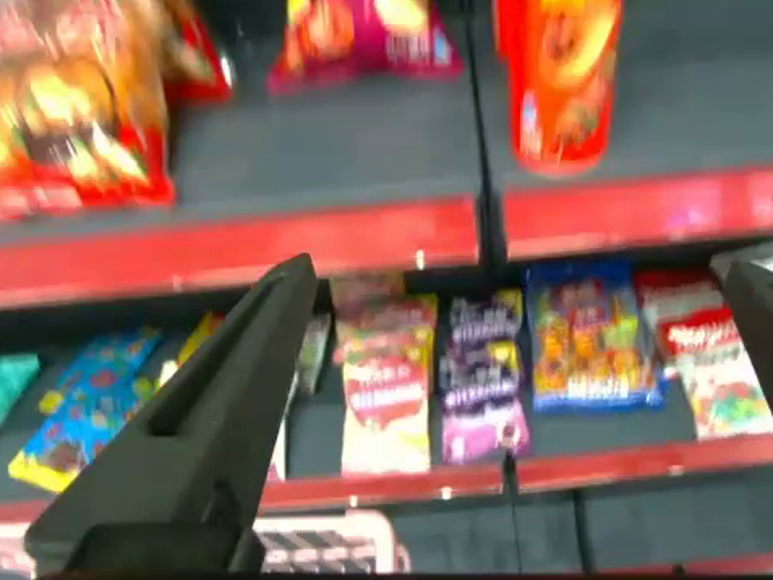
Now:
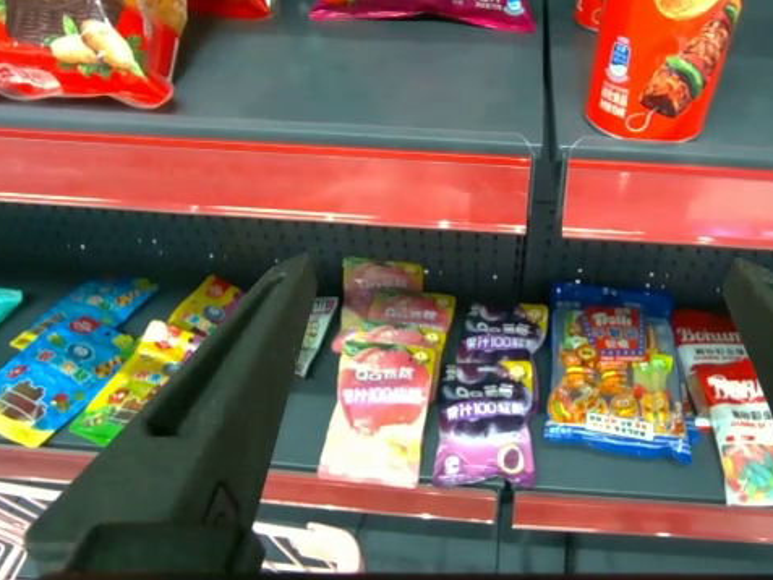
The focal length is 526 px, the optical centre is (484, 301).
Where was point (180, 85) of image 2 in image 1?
[176, 180]
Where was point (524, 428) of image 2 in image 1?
[515, 403]
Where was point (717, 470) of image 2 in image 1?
[686, 410]
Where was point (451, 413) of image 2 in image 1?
[449, 401]
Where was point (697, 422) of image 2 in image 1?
[665, 371]
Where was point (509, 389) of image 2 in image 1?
[497, 371]
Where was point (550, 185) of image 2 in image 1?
[492, 211]
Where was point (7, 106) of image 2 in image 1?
[37, 221]
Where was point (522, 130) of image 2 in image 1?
[461, 172]
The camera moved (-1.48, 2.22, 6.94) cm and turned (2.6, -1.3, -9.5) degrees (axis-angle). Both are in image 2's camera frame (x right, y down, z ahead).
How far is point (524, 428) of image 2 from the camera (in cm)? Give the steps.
Match in image 1: (515, 403)
Lens distortion: small
Without the rotation = (515, 403) rotated by (-2.6, 1.3, 9.5) degrees = (508, 433)
Parallax in x = 508 - 524 = -16 px
Pixels from centre = 508 - 484 = 24 px
Depth = (focal length · move right - pixels from centre · move ahead) / parallax = (526 · (-1.48) - 24 · 6.94) / (-16) = (-778.48 - 166.56) / (-16) = -945.04 / (-16) = 59.1 cm
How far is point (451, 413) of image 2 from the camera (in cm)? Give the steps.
Match in image 1: (449, 401)
Lens distortion: small
Without the rotation = (449, 401) rotated by (-2.6, 1.3, 9.5) degrees = (443, 419)
Parallax in x = 443 - 451 = -8 px, too small to triangulate
Depth ≈ 61.2 cm
